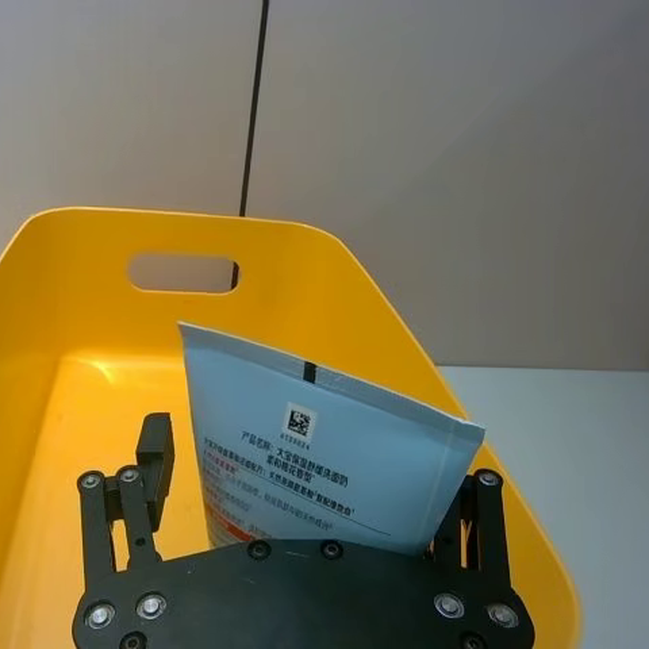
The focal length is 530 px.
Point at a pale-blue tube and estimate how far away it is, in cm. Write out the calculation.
Location: (323, 433)
Edges: (194, 431), (445, 510)
Size in the image = √((445 - 194)² + (510 - 431)²) = 263 px
True size ≈ 6.7 cm
Depth = focal length · true size / size in the image = 530 · 6.7 / 263 = 13.5 cm
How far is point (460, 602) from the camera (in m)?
0.11
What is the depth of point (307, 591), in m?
0.11
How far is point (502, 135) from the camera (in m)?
0.38
